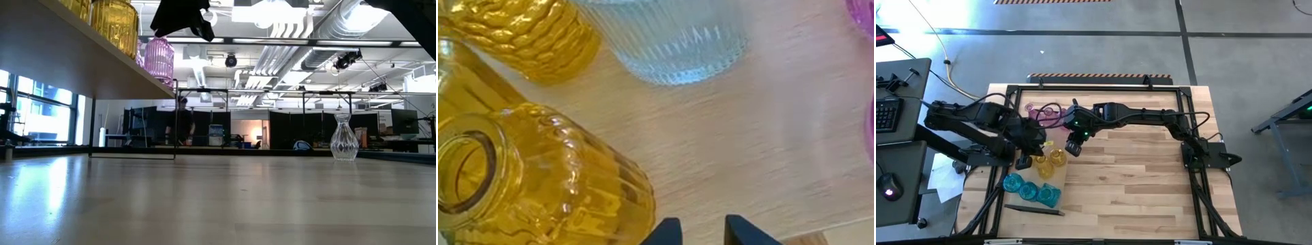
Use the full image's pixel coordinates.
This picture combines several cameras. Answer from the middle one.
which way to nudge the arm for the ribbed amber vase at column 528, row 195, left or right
From what I can see, left.
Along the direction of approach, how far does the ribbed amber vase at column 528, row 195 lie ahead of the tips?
Approx. 1.2 cm.
